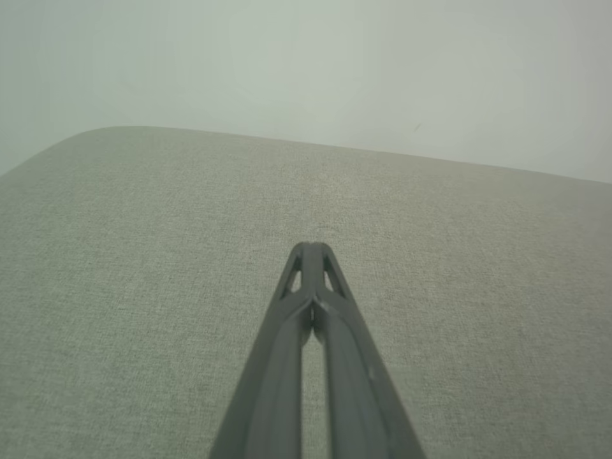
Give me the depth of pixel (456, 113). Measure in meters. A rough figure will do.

roughly 0.63 meters

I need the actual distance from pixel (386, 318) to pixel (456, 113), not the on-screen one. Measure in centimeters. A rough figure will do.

roughly 57 centimeters

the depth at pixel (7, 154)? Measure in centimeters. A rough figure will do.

roughly 67 centimeters

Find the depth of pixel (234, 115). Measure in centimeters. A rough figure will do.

roughly 63 centimeters

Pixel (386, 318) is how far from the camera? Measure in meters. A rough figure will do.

roughly 0.21 meters

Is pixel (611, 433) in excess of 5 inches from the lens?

yes

